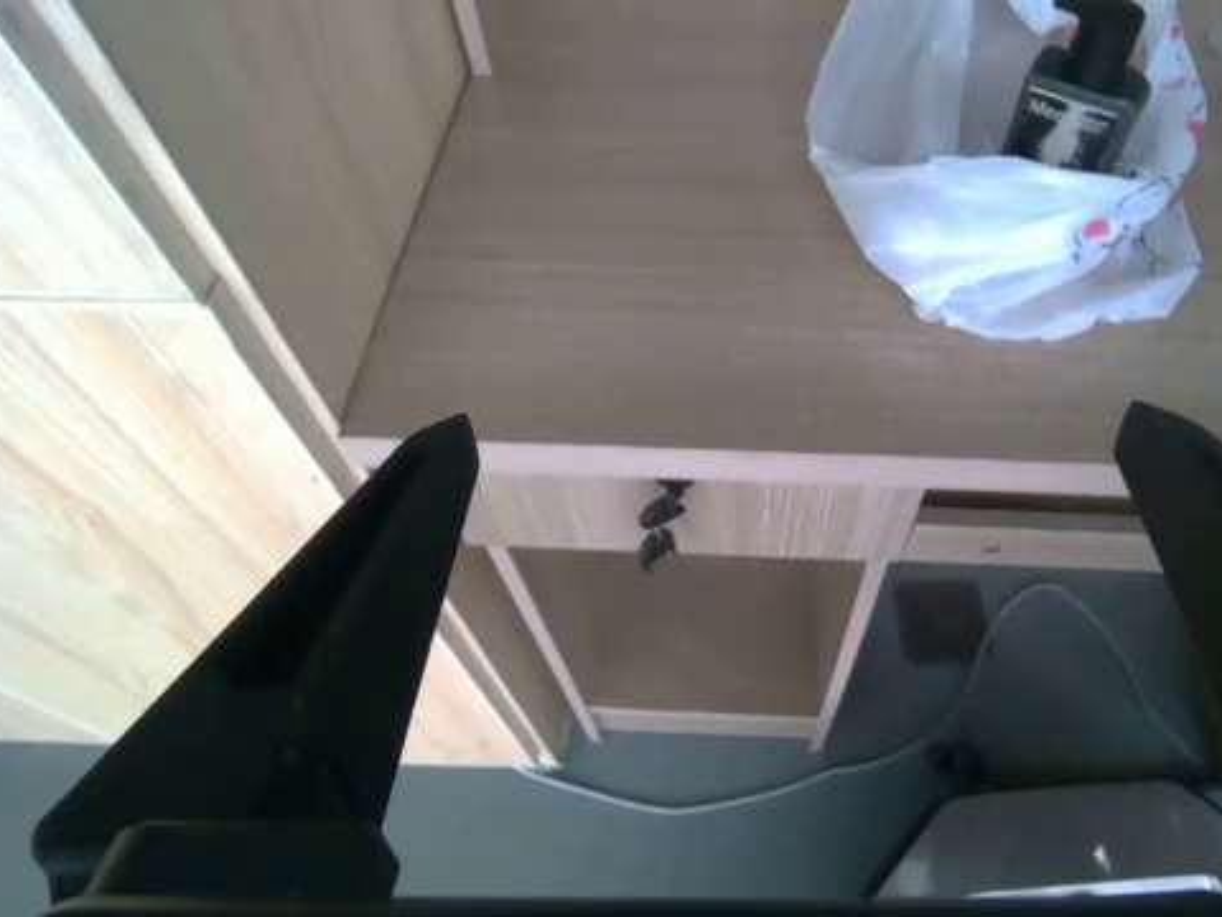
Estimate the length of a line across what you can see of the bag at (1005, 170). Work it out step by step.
Actual span ~ 20.9 cm
Edge pixels: (818, 170), (1190, 170)
Span in the image = 1190 - 818 = 372 px
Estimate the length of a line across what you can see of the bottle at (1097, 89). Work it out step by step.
Actual span ~ 6.1 cm
Edge pixels: (1035, 64), (1141, 107)
Span in the image = sqrt((1141 - 1035)**2 + (107 - 64)**2) = 114 px
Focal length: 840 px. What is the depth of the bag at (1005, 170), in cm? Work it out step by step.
Depth = focal length * actual span / span in the image = 840 * 20.9 / 372 = 47.2 cm
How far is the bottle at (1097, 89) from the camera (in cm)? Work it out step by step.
Depth = focal length * actual span / span in the image = 840 * 6.1 / 114 = 44.9 cm
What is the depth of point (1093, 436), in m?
0.447
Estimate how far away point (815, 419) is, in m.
0.450
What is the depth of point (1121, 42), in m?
0.432
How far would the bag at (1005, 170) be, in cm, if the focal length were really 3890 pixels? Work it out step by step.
Depth = focal length * actual span / span in the image = 3890 * 20.9 / 372 = 218.6 cm
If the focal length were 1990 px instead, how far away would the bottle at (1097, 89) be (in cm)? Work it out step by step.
Depth = focal length * actual span / span in the image = 1990 * 6.1 / 114 = 106.5 cm
